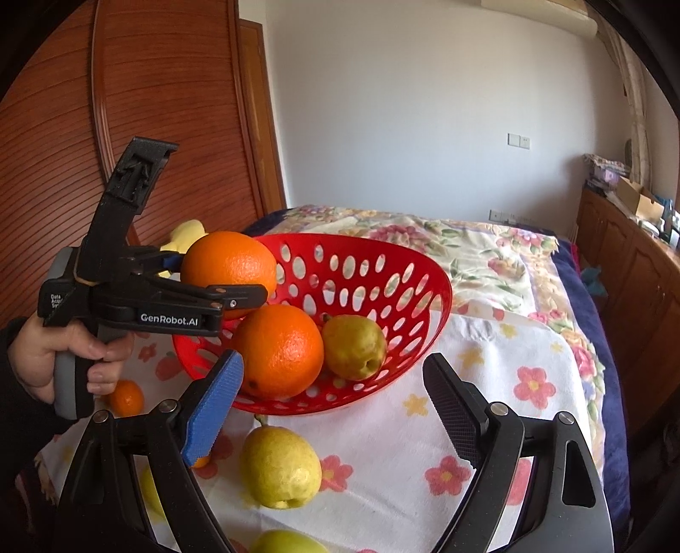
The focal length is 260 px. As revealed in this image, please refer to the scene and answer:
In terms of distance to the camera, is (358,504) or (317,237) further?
(317,237)

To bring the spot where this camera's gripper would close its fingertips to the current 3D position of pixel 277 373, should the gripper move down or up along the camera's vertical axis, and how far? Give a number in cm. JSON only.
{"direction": "down", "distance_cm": 2.8}

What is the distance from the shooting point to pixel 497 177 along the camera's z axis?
4.839 ft

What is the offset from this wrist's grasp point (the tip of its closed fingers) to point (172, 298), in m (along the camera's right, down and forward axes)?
(-0.094, -0.027, 0.002)

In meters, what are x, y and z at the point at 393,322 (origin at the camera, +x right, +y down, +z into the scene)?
(0.060, 0.040, 0.253)

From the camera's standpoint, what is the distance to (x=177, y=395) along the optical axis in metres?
0.232

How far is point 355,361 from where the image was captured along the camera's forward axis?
0.685 ft

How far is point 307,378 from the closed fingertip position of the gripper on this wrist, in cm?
7.1

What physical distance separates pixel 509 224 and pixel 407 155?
92.4 cm

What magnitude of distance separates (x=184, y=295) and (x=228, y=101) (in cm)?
118.2

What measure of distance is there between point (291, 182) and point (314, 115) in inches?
26.33

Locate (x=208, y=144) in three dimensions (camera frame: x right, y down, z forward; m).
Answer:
(-0.515, -0.567, 0.894)

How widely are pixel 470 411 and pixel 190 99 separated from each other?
117.4 cm

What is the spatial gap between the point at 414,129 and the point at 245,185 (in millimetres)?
1239

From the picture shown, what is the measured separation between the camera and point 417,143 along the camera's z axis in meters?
1.619

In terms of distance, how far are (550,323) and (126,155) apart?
902 millimetres

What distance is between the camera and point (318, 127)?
1846 mm

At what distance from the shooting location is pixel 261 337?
18.1 centimetres

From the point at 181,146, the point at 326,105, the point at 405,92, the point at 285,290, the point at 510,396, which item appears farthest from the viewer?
the point at 326,105

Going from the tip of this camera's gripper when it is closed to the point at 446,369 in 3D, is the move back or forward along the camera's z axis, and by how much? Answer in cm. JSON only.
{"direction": "back", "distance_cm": 3.6}

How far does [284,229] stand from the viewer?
45.85 inches

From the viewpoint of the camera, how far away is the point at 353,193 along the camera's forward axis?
6.819 feet

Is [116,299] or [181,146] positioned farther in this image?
[181,146]

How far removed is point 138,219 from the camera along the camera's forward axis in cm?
69.6

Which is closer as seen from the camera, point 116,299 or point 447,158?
point 116,299

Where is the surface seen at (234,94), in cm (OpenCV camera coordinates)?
(-45.3, -86.3, 91.9)

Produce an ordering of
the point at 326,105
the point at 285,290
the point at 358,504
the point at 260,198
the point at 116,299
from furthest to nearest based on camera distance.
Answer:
the point at 326,105 → the point at 260,198 → the point at 285,290 → the point at 358,504 → the point at 116,299
